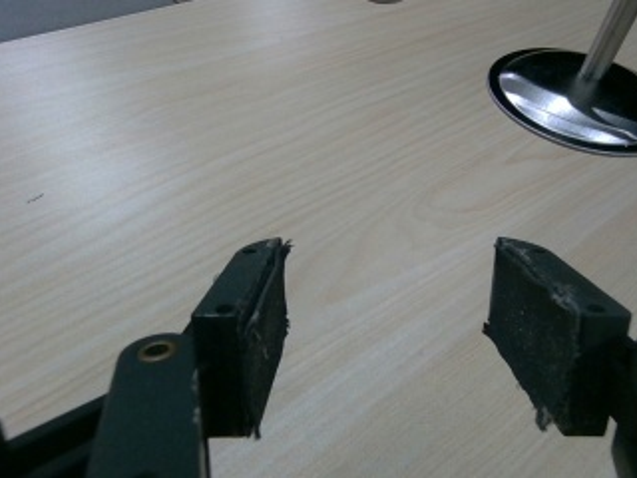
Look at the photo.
The camera depth at the spot at x=94, y=190 is 25.7 cm.
From the camera's viewpoint, the closer of the spot at x=24, y=222 and the spot at x=596, y=363 is the spot at x=596, y=363.
In camera coordinates, the spot at x=363, y=200 has a depth of 25.3 cm.
The distance from the camera to the spot at x=399, y=144 is 28.7 cm.
Relative to the camera, the spot at x=428, y=419 sits at a depth of 17.3 cm.
In camera coordinates, the spot at x=452, y=321 has a depth of 20.2 cm.
